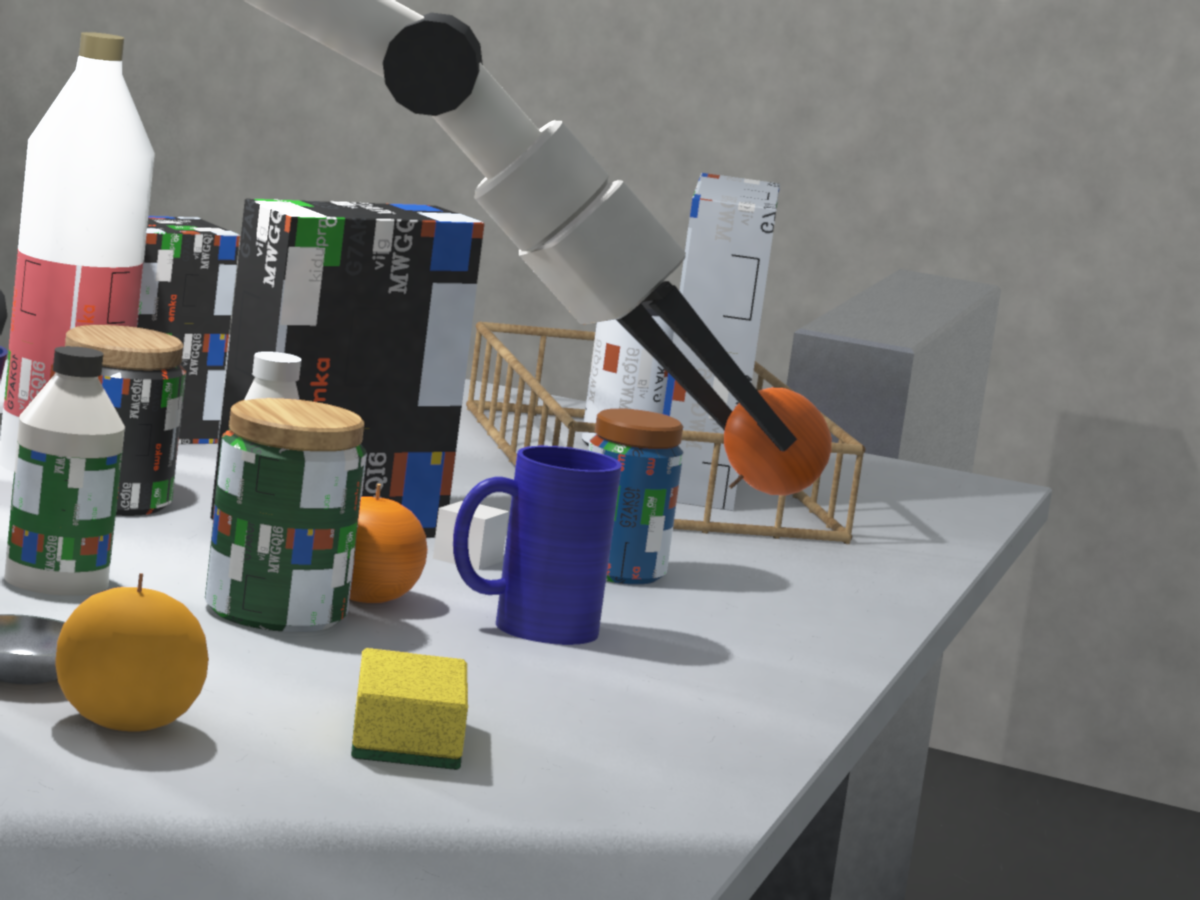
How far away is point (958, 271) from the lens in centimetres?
419.8

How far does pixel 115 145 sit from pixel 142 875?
32.42 inches

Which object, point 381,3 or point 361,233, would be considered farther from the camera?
point 361,233

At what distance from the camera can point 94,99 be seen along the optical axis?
2242 mm

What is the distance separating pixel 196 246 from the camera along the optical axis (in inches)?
94.81

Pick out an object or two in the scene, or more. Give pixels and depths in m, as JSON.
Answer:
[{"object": "sponge", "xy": [410, 709], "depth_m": 1.748}, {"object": "box", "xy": [725, 308], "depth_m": 2.435}]

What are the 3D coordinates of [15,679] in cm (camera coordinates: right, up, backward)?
(-32.5, -12.7, -179.4)

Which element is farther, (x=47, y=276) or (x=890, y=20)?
(x=890, y=20)

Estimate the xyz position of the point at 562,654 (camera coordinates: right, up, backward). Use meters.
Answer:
(-0.023, -0.127, -2.011)

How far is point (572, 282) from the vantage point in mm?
1837

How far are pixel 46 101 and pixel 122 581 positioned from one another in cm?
274.6

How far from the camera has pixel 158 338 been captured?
2225 millimetres

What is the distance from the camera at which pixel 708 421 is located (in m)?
2.454

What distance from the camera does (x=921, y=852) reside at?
3.871 metres

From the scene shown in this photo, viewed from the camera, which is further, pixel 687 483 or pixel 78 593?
pixel 687 483

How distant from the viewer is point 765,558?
233.0 cm

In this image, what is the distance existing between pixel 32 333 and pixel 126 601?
57.8 centimetres

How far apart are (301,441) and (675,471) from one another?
33.9 centimetres
